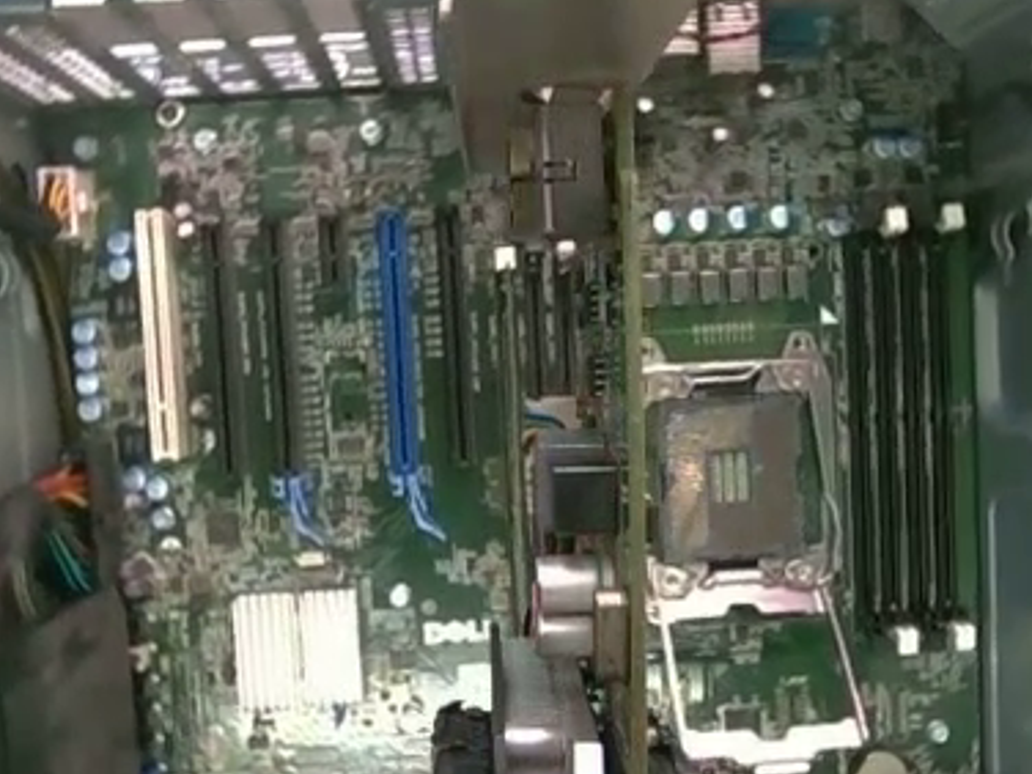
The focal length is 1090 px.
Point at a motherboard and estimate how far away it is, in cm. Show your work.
Pixel: (325, 349)
Endpoints: (119, 534), (971, 401)
Size in the image = sqrt((971 - 119)^2 + (534 - 401)^2) = 862 px
Actual size ≈ 30.9 cm
Depth = focal length * actual size / size in the image = 1090 * 30.9 / 862 = 39.1 cm
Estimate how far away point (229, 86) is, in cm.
36.5
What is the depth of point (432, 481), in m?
0.385
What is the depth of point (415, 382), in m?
0.382
